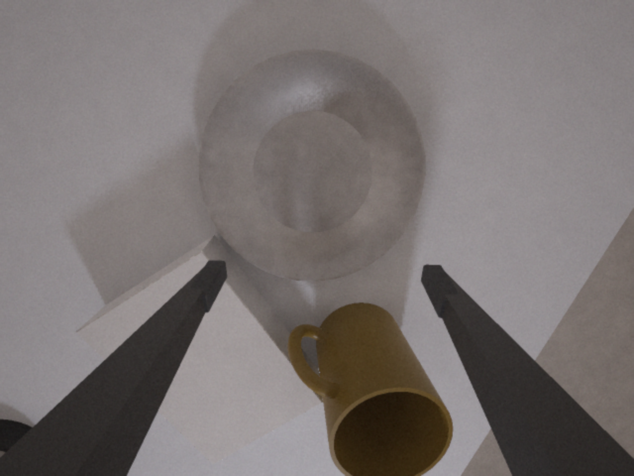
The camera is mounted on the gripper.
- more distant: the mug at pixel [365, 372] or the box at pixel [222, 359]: the box
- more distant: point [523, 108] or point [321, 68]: point [523, 108]
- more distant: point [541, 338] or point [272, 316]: point [541, 338]
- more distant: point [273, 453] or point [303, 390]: point [273, 453]
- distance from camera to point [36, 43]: 219 mm
